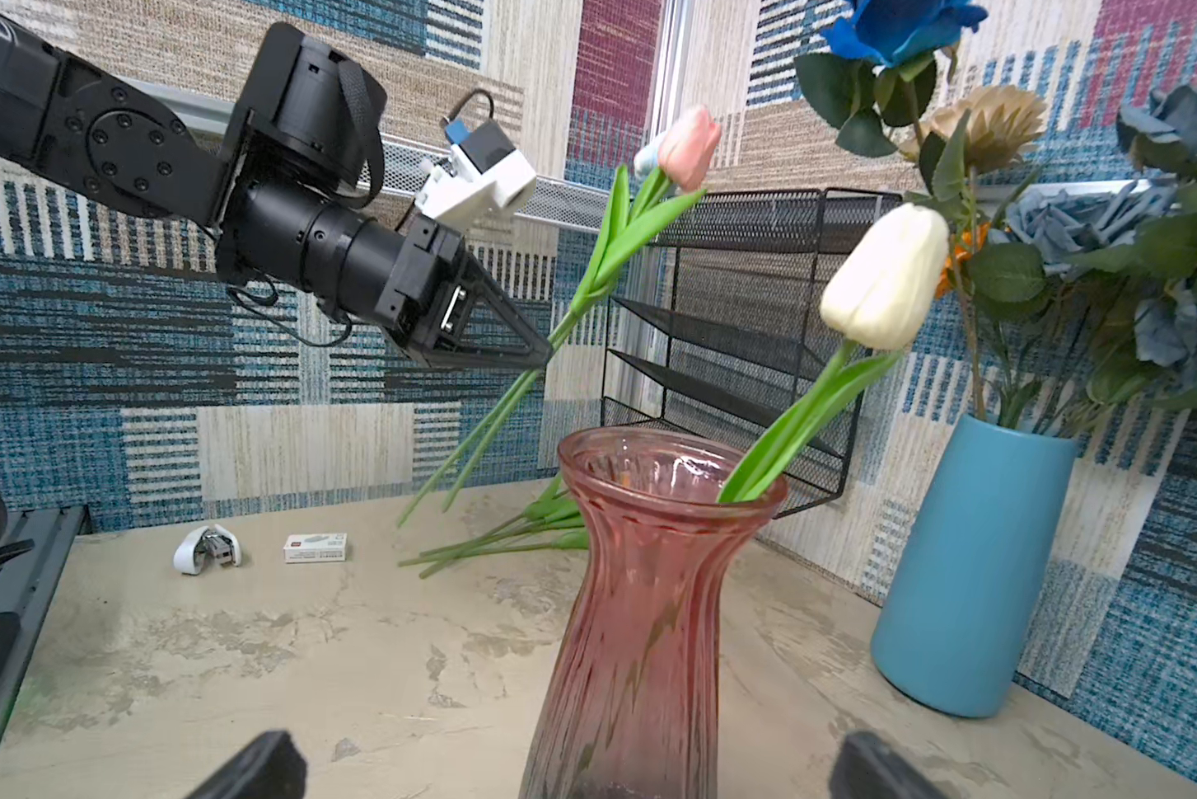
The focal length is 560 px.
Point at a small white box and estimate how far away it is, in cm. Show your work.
Position in the image: (315, 548)
Edge pixels: (282, 549), (347, 547)
Size in the image = √((347 − 282)² + (549 − 547)²) = 65 px
Actual size ≈ 6.2 cm
Depth = focal length × actual size ÷ size in the image = 560 × 6.2 ÷ 65 = 53.4 cm
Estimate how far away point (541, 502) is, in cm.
72.8
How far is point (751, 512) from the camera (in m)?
0.21
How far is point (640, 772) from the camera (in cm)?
24.6
